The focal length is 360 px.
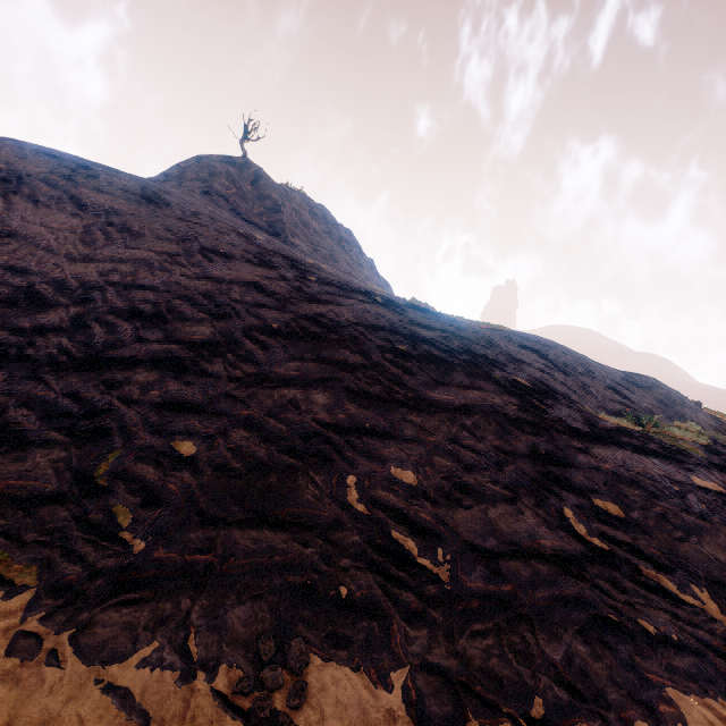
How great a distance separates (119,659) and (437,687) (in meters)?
2.33

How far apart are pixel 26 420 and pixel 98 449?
4.19ft

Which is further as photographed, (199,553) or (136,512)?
(136,512)

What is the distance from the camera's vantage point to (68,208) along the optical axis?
11.6m

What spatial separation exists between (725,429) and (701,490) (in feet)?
41.1

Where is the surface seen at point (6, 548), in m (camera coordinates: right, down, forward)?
(-3.25, 1.69, 3.31)

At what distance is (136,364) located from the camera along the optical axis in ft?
21.2

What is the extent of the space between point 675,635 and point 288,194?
3179 centimetres

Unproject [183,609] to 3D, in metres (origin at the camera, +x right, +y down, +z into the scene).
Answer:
(-1.49, 2.05, 3.01)

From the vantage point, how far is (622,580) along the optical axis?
4.09 metres

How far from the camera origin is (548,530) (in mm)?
4629

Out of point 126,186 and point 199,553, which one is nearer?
point 199,553

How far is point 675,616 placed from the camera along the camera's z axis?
377 cm

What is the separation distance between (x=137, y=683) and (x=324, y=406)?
4.12 m

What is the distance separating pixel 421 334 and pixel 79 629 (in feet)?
27.1

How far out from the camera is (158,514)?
3.89 metres

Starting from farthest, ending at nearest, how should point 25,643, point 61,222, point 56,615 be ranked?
point 61,222, point 56,615, point 25,643

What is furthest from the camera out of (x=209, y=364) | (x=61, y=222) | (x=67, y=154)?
(x=67, y=154)

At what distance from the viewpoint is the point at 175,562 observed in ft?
11.2

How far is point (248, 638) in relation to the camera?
288cm

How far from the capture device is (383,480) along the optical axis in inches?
193

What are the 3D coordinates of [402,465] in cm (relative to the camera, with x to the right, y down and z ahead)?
(57, 148, 525)

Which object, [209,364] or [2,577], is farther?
[209,364]
